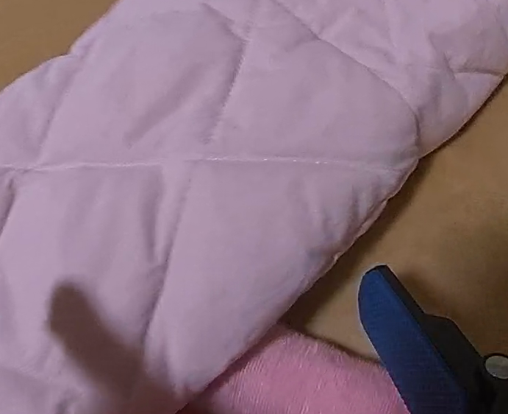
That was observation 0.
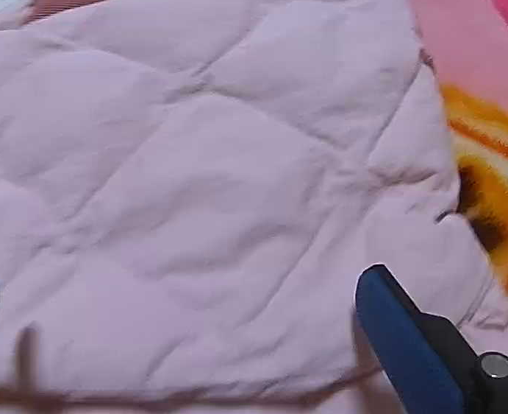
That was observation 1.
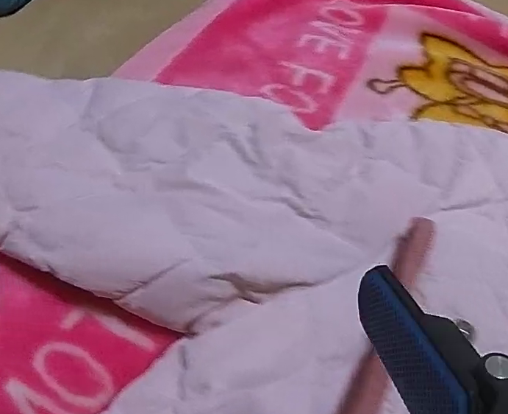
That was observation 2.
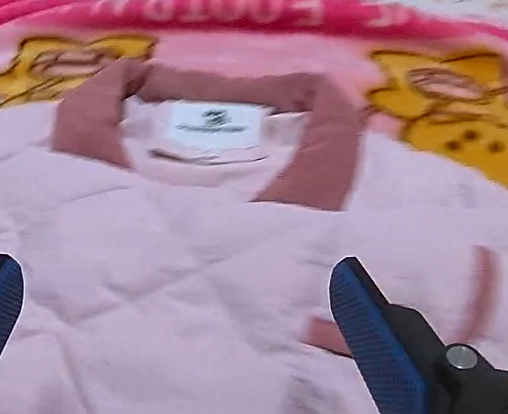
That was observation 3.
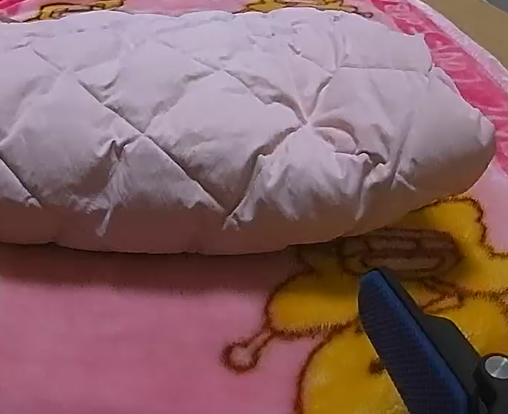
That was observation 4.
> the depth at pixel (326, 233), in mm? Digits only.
257
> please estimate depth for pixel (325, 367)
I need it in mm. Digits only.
238
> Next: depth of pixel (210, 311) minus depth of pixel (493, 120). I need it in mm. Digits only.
-178
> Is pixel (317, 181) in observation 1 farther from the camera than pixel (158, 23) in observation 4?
no
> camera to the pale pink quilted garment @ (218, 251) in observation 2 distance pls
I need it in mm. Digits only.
241
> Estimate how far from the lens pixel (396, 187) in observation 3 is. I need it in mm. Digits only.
308
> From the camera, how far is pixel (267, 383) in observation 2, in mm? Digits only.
207
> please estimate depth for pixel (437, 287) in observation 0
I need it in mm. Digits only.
122
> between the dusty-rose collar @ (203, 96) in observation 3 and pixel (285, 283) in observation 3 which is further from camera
dusty-rose collar @ (203, 96) in observation 3
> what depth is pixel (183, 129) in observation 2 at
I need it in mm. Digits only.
302
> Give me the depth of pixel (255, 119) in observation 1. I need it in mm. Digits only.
160
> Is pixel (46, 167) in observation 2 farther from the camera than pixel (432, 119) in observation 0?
yes
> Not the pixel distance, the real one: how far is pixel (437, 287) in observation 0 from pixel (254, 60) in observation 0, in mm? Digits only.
89
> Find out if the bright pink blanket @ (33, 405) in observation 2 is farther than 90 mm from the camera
yes
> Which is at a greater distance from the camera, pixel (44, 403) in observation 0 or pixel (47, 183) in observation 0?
pixel (47, 183) in observation 0
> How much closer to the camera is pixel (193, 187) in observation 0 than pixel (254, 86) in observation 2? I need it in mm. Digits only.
261
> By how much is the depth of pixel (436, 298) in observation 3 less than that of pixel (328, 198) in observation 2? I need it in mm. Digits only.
61
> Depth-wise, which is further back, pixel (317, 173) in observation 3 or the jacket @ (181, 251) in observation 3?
pixel (317, 173) in observation 3
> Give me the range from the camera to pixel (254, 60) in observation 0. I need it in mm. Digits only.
138
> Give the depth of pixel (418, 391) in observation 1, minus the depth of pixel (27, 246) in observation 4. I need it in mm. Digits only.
-198
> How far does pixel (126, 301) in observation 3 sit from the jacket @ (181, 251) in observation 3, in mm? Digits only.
36
